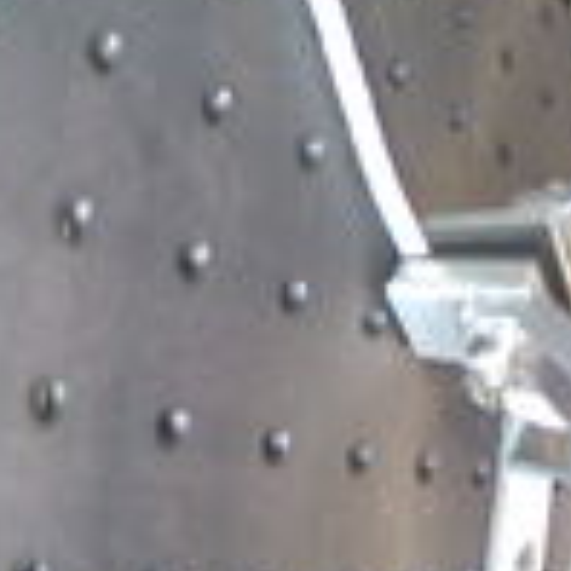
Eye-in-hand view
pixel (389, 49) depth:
15.1 cm
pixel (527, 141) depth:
18.8 cm
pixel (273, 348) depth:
12.8 cm
